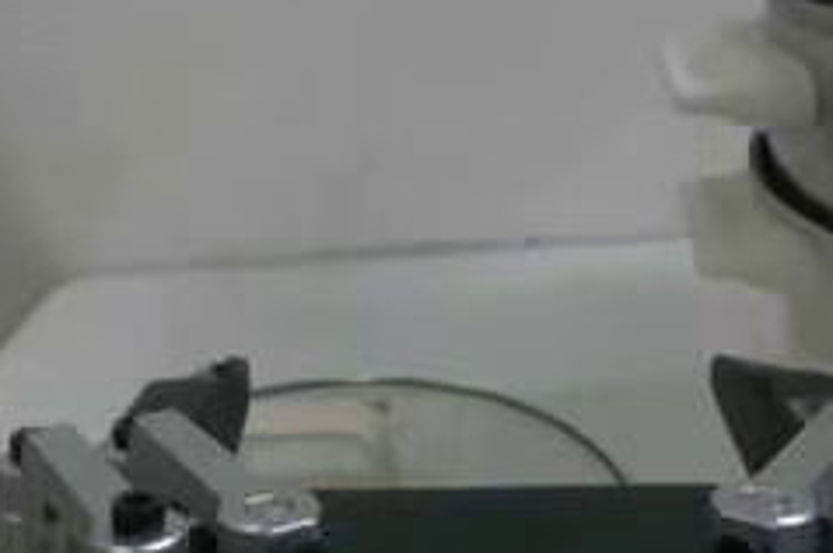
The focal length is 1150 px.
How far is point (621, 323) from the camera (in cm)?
63.9
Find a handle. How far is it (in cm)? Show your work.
Location: (736, 78)
Edges: (666, 77), (810, 77)
Size in the image = 810 - 666 = 144 px
Physical size ≈ 4.8 cm
Distance = focal length * physical size / size in the image = 1150 * 4.8 / 144 = 38.3 cm
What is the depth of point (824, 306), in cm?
37.9
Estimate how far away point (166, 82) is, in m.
0.733
